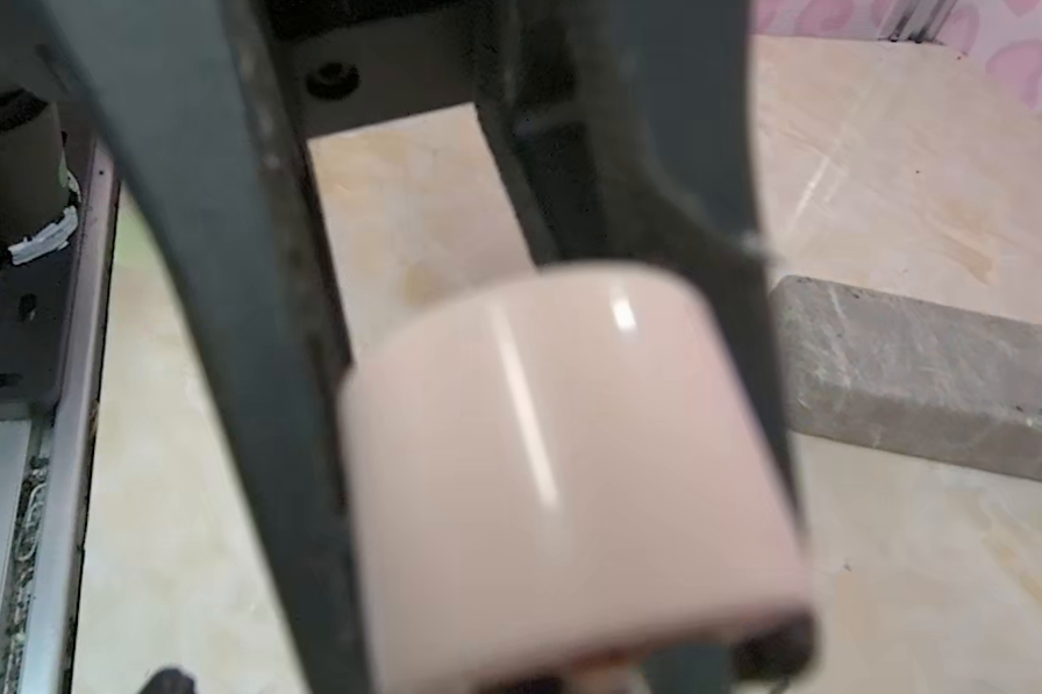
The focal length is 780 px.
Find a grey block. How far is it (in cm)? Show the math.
Position in the image: (915, 378)
Endpoints: (954, 463), (984, 316)
Span in the image = sqrt((984 - 954)^2 + (463 - 316)^2) = 150 px
Physical span: about 6.9 cm
Depth = focal length * physical span / span in the image = 780 * 6.9 / 150 = 35.9 cm
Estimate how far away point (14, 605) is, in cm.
24.7
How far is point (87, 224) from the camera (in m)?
0.364
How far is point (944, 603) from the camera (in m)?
0.297
